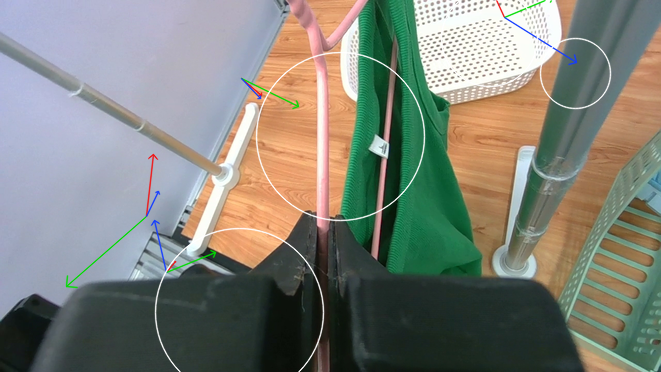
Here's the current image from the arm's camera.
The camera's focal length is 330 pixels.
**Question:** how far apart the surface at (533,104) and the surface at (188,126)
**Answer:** 0.725 m

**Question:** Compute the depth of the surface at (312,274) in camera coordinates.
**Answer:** 0.083 m

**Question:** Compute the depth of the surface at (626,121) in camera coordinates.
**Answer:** 0.502 m

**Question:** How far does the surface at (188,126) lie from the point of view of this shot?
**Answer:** 0.800 m

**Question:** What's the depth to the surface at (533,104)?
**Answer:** 0.564 m

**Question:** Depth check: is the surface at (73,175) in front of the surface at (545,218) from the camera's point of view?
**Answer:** no

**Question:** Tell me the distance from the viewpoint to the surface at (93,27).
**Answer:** 0.590 m

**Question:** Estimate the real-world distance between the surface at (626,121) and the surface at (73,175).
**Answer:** 0.949 m

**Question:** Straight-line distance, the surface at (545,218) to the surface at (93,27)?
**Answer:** 0.740 m

